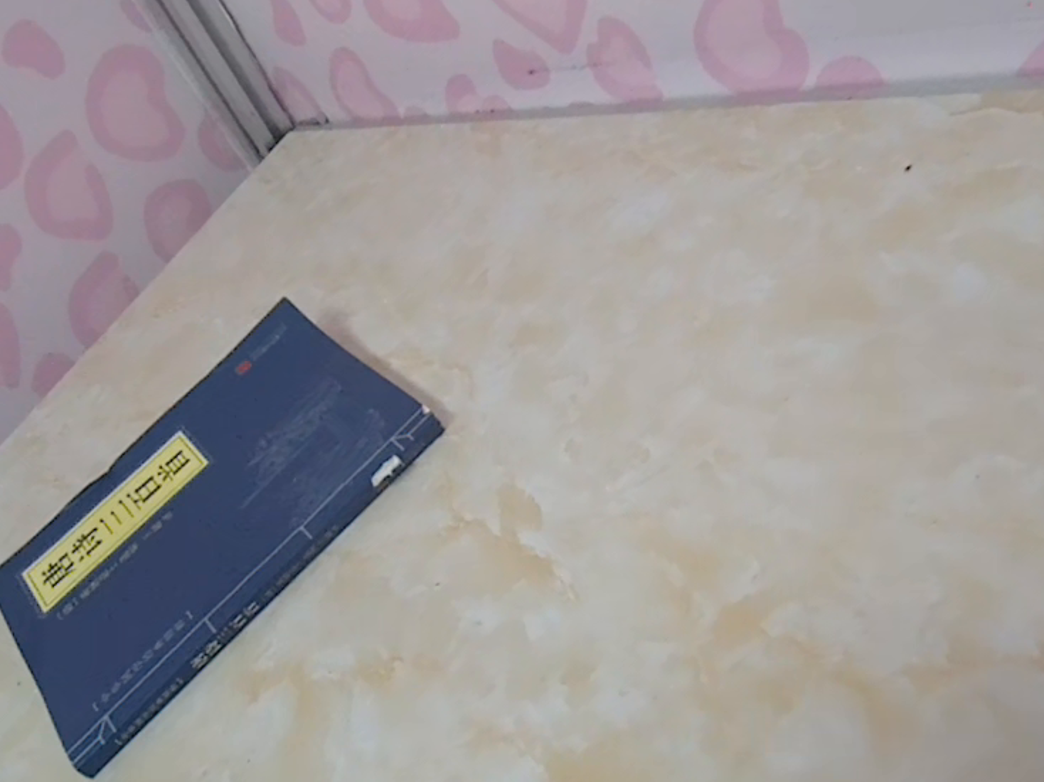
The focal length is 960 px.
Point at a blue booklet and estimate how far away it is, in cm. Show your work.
Pixel: (172, 549)
Edge pixels: (36, 681), (360, 362)
Size in the image = sqrt((360 - 36)^2 + (681 - 362)^2) = 455 px
Physical size: about 18.3 cm
Distance = focal length * physical size / size in the image = 960 * 18.3 / 455 = 38.6 cm
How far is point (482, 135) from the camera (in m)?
0.54
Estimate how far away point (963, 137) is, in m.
0.36
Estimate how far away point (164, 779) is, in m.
0.34
